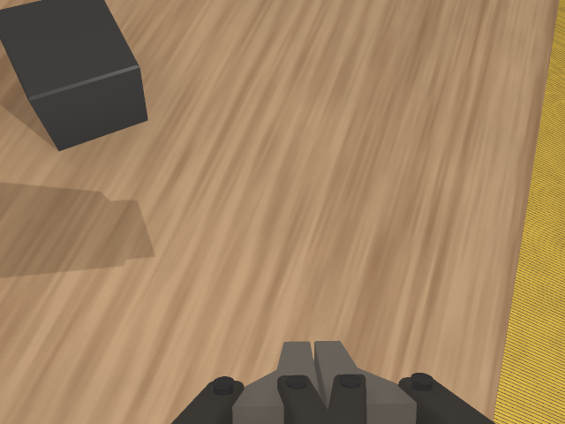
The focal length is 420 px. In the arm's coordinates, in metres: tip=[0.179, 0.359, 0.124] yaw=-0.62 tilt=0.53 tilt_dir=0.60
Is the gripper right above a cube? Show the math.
Cube: pixel (74, 68)
Where the gripper would land: (257, 360)
Error right in the image ≈ -0.083 m
Error up in the image ≈ 0.116 m
Image right, in the arm's axes = (cos(yaw), sin(yaw)) = (cos(-0.62), sin(-0.62)) = (0.814, -0.581)
Image up, in the arm's axes = (-sin(yaw), cos(yaw)) = (0.581, 0.814)
Move = error right × image right + error up × image up = -0.083 × (0.814, -0.581) + 0.116 × (0.581, 0.814) = (0.000, 0.143) m
Goal = tip + move = (0.179, 0.359) + (0.000, 0.143) = (0.179, 0.502) m
Length of the move = √(0.000² + 0.143²) = 0.143 m
Lined up (within 0.02 m)? 0.143 ≥ 0.02, so no
